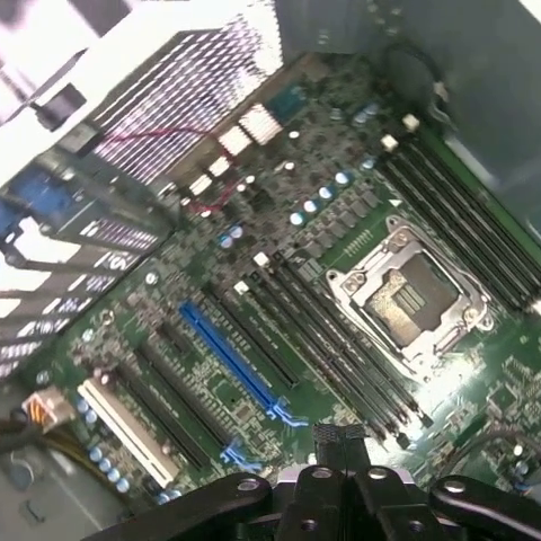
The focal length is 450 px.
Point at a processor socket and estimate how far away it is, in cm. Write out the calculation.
Location: (407, 295)
Endpoints: (369, 254), (455, 342)
Span in pixels = √((455 − 369)² + (342 − 254)²) = 123 px
Physical span ≈ 8.2 cm
Distance = focal length × physical span ÷ span in pixels = 450 × 8.2 ÷ 123 = 30.0 cm
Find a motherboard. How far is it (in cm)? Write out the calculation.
Location: (339, 278)
Endpoints: (148, 500), (491, 195)
Span in pixels = √((491 − 148)² + (500 − 195)²) = 459 px
Physical span ≈ 31.1 cm
Distance = focal length × physical span ÷ span in pixels = 450 × 31.1 ÷ 459 = 30.5 cm
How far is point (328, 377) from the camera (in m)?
0.299
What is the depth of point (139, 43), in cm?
15.7
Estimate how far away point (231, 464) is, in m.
0.297
